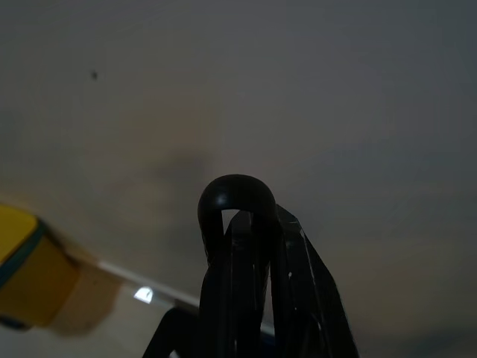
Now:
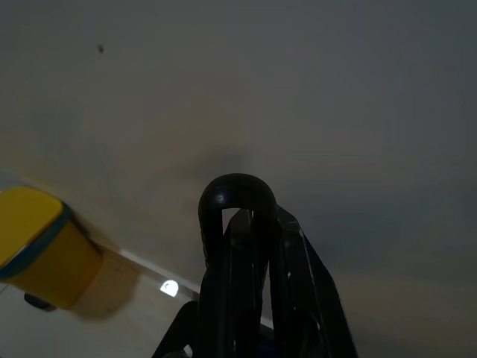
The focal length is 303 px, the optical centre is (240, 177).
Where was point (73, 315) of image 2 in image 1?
[50, 333]
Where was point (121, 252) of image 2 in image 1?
[98, 264]
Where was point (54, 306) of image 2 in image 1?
[29, 325]
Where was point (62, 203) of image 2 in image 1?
[37, 218]
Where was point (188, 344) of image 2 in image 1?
[174, 351]
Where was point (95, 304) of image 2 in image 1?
[74, 319]
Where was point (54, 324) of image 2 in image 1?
[30, 343]
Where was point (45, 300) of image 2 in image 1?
[21, 320]
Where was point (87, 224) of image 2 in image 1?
[62, 239]
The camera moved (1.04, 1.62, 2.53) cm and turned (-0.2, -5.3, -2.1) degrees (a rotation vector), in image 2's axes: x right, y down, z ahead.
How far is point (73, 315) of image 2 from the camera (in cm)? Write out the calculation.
In image 1: (50, 333)
Lens distortion: small
Without the rotation = (50, 333) rotated by (0.2, 5.3, 2.1) degrees = (82, 317)
Shift in x = 82 - 73 = 9 px, too small to triangulate
Depth ≈ 81.0 cm
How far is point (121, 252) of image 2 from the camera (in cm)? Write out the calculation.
In image 1: (98, 264)
Lens distortion: small
Without the rotation = (98, 264) rotated by (0.2, 5.3, 2.1) degrees = (128, 255)
Shift in x = 128 - 121 = 7 px, too small to triangulate
Depth ≈ 81.7 cm
